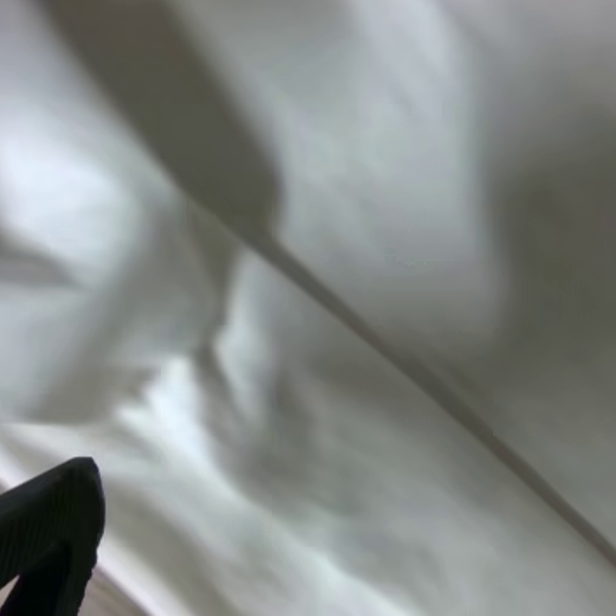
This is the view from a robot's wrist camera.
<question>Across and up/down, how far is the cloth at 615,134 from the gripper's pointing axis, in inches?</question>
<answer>3.3 in to the right; 1.7 in up.</answer>
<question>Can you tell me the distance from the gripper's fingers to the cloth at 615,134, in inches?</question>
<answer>6.6 in.</answer>
